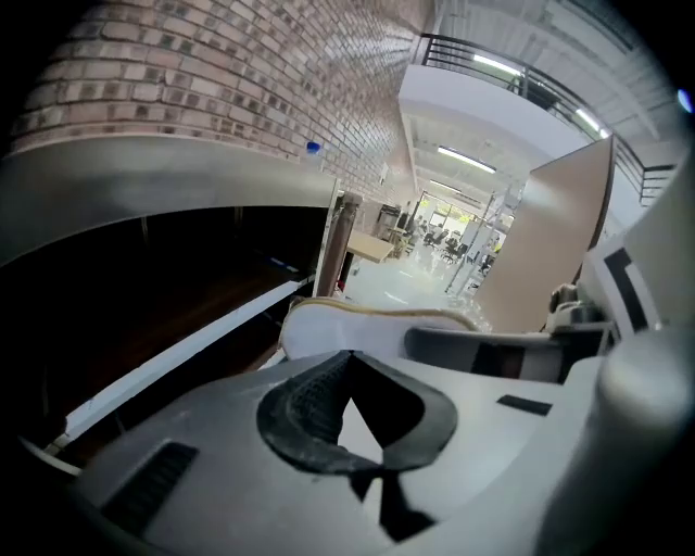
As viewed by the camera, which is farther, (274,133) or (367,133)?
(367,133)

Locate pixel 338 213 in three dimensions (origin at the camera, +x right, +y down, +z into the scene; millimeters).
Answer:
(-38, -203, 522)

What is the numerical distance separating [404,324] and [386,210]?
3.182 meters

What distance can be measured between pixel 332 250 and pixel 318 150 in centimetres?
36.0

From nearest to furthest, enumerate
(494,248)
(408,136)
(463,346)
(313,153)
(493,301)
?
1. (463,346)
2. (313,153)
3. (493,301)
4. (494,248)
5. (408,136)

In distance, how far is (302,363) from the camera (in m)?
0.079

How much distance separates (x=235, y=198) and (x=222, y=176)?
1.38 inches

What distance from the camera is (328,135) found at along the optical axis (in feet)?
3.037

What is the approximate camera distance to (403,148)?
2660mm

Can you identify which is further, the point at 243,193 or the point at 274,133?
the point at 274,133

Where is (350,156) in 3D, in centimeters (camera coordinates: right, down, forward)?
(0.4, -106.2, 129.2)

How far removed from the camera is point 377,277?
104.47 inches

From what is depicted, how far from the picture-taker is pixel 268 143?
2.017 ft

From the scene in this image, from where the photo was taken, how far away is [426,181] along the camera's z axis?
453.4cm

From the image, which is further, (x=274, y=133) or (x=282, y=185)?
(x=274, y=133)

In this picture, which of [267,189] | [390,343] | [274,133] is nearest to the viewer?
[390,343]

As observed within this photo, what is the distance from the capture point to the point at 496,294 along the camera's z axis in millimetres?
1026

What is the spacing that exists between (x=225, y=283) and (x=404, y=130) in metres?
3.451

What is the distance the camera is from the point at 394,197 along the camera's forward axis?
360.6 cm

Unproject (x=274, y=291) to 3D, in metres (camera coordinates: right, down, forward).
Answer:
(-0.206, 0.046, 0.423)

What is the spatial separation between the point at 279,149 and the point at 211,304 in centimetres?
81.0

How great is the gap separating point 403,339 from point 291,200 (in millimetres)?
294

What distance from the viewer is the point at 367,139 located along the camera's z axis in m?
1.402
